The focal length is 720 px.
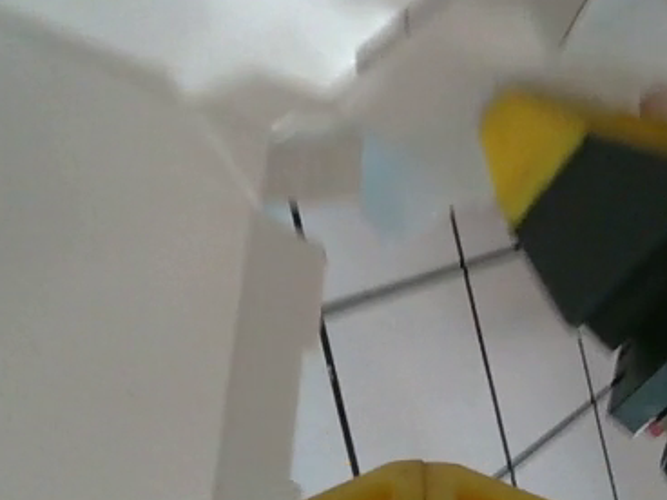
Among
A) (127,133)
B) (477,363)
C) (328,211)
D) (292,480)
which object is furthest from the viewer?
(477,363)

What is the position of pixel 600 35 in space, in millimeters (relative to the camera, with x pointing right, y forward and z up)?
(68, 176, 55)

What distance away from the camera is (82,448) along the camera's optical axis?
7.99 inches

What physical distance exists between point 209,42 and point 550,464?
276 mm

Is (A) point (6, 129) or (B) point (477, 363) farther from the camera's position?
(B) point (477, 363)

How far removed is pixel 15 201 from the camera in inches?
7.91

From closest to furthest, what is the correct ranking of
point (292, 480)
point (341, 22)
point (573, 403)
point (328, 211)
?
point (341, 22), point (292, 480), point (328, 211), point (573, 403)

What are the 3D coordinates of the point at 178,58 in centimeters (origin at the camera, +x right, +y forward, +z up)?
(-4.6, 22.1, 5.8)

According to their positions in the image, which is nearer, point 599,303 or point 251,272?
point 599,303

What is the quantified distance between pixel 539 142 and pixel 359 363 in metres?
0.13

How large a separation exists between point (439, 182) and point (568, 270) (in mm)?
75

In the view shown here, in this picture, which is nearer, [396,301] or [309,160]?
[309,160]

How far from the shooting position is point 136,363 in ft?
0.71

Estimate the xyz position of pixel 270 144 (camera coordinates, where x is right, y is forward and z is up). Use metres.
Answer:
(-0.022, 0.263, 0.038)

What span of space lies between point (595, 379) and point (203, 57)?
31.3 cm

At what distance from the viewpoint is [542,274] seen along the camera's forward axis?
0.638 feet

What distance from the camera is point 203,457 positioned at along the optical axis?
228 millimetres

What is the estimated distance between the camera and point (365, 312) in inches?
11.40

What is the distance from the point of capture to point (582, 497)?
1.272ft

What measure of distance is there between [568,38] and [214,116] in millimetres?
124

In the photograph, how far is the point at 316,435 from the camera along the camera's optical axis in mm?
262

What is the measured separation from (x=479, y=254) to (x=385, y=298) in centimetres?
7.7

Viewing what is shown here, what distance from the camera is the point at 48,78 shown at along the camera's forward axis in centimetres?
21.3
